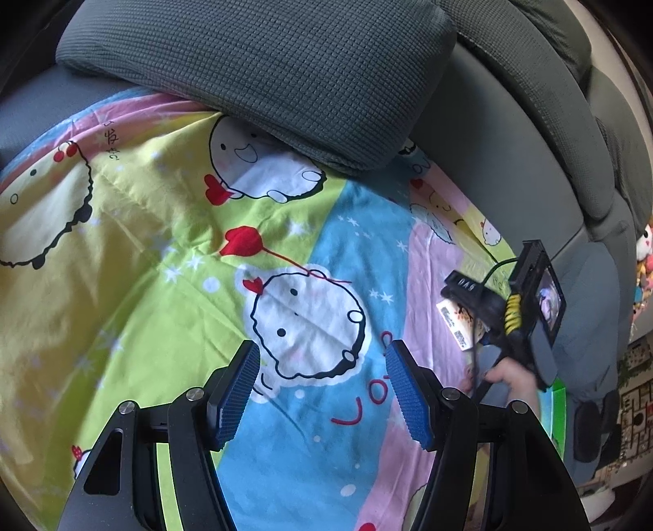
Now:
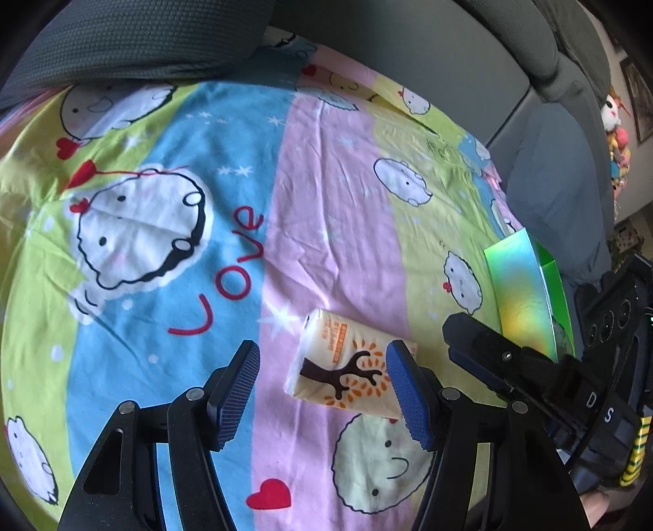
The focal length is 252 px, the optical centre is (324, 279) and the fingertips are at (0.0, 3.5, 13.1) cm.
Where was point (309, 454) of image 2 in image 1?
[394, 507]
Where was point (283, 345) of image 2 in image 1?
[397, 436]
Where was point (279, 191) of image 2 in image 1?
[408, 322]
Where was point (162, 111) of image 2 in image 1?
[319, 202]
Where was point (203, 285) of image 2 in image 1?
[360, 391]
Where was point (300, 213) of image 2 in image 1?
[419, 342]
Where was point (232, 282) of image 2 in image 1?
[376, 391]
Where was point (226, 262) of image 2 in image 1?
[375, 376]
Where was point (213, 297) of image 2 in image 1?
[365, 400]
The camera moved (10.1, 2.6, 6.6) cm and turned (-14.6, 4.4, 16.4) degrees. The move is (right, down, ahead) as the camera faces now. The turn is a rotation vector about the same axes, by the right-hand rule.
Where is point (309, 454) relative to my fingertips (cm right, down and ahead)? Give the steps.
Same point in image 1: (394, 507)
Lens distortion: too large to triangulate
Depth by eye ≈ 12.1 cm
Right of the camera ≈ -0.9 cm
Down from the camera ≈ 10.2 cm
Offset = (right, down, depth) − fingertips = (-0.9, 10.2, 12.1) − (0.0, 3.5, 13.1) = (-0.9, 6.7, -1.0) cm
Between the fingers? no
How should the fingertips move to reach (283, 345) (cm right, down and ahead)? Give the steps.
Same point in image 1: (397, 436)
Lens distortion: too large to triangulate
Depth by eye ≈ 14.5 cm
Right of the camera = (x − centre x) × depth ÷ focal length = (283 − 324) × 14.5 ÷ 252 = -2.4 cm
Down from the camera = (y − centre y) × depth ÷ focal length = (345 − 279) × 14.5 ÷ 252 = 3.8 cm
Offset = (right, down, depth) − fingertips = (-2.4, 3.8, 14.5) − (0.0, 3.5, 13.1) = (-2.4, 0.3, 1.4) cm
Between the fingers? maybe
